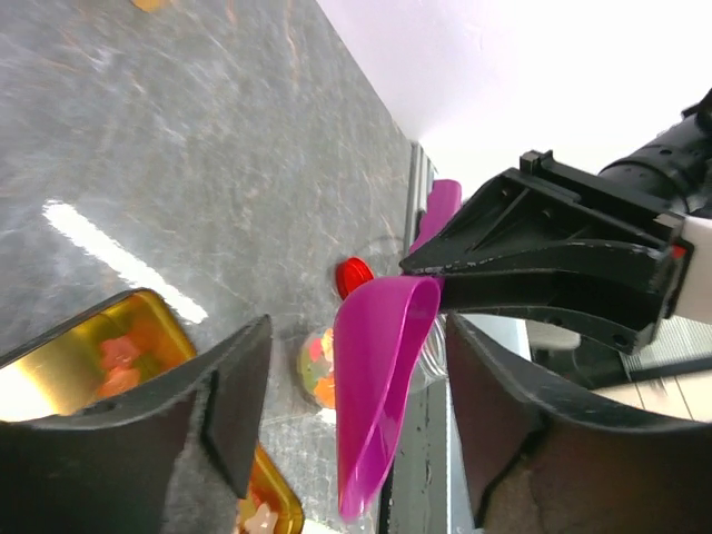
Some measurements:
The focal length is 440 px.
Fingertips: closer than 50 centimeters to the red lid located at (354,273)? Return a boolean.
true
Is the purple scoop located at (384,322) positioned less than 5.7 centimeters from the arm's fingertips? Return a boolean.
true
